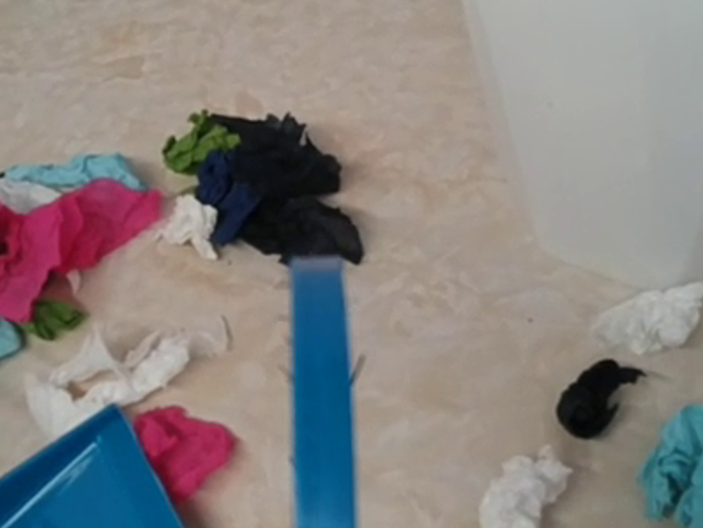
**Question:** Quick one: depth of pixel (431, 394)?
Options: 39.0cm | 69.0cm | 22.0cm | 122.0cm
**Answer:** 39.0cm

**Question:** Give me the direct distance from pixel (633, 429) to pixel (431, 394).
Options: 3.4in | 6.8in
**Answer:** 3.4in

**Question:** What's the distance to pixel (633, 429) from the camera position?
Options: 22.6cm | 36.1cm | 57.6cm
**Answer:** 36.1cm

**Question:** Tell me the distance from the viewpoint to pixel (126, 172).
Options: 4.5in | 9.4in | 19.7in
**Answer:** 19.7in

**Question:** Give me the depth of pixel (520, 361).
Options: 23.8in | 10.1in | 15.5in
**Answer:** 15.5in

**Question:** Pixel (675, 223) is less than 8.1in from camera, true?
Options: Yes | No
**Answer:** No

